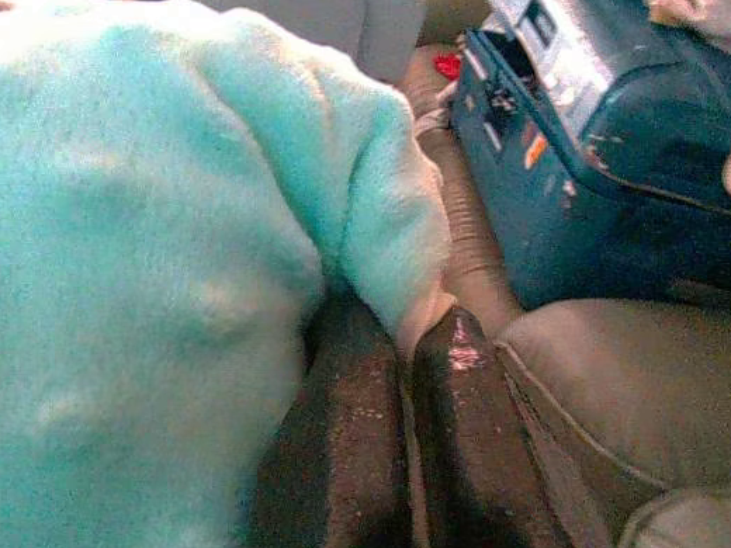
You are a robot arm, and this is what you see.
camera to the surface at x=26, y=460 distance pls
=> The z-distance from the camera to the surface at x=26, y=460 is 2.4 inches.
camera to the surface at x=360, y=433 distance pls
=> The z-distance from the camera to the surface at x=360, y=433 is 2.4 inches.
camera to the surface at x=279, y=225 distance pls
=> The z-distance from the camera to the surface at x=279, y=225 is 3.3 inches.
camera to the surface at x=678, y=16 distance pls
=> The z-distance from the camera to the surface at x=678, y=16 is 24.0 inches.
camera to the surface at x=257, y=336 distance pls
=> The z-distance from the camera to the surface at x=257, y=336 is 3.0 inches.
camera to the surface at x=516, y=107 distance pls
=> The z-distance from the camera to the surface at x=516, y=107 is 29.2 inches.
